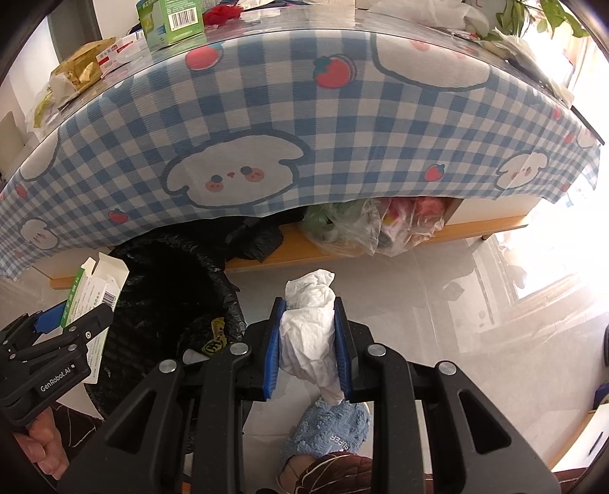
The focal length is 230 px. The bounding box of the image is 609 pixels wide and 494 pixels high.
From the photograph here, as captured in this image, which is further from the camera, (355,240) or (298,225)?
(298,225)

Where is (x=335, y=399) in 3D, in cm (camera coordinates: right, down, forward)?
(1.2, 7.5, 9.8)

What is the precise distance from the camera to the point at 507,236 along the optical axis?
57.9 cm

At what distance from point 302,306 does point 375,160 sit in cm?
14.2

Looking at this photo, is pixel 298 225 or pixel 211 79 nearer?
pixel 211 79

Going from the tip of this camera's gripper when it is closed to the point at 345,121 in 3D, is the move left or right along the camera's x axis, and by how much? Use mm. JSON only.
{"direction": "right", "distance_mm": 23}

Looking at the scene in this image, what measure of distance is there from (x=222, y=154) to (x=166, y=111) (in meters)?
0.057

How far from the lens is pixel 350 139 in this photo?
16.4 centimetres

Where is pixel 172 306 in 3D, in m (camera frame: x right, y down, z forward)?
(-0.261, 0.113, 0.381)

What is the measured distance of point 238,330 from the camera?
213 mm

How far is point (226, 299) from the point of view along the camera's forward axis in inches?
8.93

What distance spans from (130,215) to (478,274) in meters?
0.739

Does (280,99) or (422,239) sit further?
(422,239)

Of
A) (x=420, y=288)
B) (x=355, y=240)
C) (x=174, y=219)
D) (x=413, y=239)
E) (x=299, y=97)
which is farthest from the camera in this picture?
(x=420, y=288)

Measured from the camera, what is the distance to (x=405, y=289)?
0.510 meters

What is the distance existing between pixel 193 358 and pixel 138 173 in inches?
15.54

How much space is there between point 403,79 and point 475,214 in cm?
34.6

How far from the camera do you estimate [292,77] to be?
0.114m

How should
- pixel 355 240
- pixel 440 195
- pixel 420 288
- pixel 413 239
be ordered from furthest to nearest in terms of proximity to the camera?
pixel 420 288 > pixel 413 239 > pixel 355 240 > pixel 440 195

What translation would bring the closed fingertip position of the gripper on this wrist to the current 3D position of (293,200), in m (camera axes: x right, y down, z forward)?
(-0.018, -0.081, 0.093)

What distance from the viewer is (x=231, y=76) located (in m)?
0.106

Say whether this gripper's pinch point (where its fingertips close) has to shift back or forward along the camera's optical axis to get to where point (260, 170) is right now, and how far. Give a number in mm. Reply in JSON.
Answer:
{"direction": "forward", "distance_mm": 50}

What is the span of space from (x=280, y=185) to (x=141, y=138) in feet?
0.410

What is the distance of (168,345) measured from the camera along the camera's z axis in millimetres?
395

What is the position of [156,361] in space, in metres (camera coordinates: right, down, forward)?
(-0.295, 0.218, 0.338)

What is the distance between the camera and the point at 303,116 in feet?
0.461

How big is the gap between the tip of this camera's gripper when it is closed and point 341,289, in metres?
0.393
